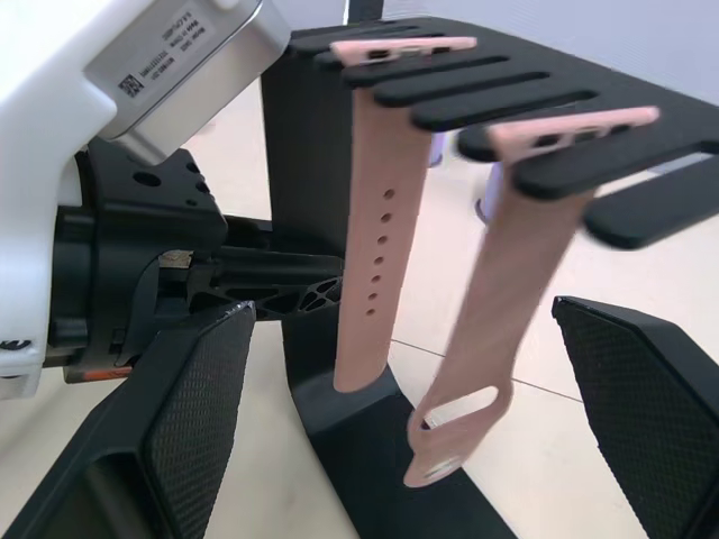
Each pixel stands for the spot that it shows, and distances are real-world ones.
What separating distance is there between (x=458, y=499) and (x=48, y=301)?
174 millimetres

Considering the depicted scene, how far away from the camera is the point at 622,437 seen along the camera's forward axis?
0.077 meters

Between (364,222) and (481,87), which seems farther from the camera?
(364,222)

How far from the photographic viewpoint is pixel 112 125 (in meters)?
0.075

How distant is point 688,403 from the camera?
61 millimetres

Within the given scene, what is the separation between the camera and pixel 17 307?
0.079 metres

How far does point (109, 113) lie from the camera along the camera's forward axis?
0.072 m

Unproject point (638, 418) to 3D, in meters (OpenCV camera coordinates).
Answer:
(0.046, 0.024, 0.072)

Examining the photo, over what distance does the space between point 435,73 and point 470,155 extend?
2.4 centimetres

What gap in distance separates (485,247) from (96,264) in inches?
3.10

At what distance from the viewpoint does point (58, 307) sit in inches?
3.54

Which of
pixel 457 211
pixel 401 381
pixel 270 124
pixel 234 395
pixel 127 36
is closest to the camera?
pixel 127 36

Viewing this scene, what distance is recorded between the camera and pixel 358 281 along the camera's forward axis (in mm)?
118

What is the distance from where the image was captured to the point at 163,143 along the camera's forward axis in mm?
83

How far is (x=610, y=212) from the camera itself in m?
0.063

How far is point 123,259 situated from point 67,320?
0.67 inches

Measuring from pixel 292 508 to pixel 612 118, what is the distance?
0.176 m

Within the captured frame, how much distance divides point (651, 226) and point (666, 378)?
0.076ft

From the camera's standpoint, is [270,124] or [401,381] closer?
[270,124]

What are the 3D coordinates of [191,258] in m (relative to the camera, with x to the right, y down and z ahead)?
(-0.043, -0.003, 0.111)

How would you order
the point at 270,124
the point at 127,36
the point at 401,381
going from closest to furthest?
the point at 127,36
the point at 270,124
the point at 401,381

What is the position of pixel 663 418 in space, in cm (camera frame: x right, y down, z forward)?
(4.6, 2.2, 6.6)

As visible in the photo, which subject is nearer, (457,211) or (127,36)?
(127,36)
